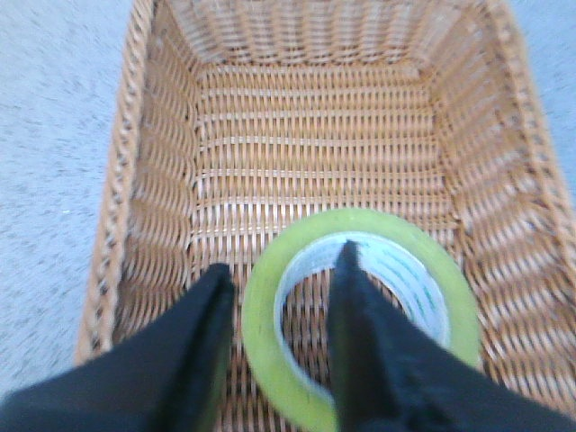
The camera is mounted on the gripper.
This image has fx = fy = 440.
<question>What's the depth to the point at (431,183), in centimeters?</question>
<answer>29.7 cm</answer>
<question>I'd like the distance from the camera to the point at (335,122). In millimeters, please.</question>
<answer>314 mm</answer>
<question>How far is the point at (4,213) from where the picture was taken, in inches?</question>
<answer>11.1 in</answer>
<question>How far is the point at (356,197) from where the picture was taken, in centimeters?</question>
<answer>28.9 cm</answer>
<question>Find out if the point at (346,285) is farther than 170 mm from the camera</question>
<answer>no</answer>
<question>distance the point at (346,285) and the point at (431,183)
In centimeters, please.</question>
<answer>20.7 cm</answer>
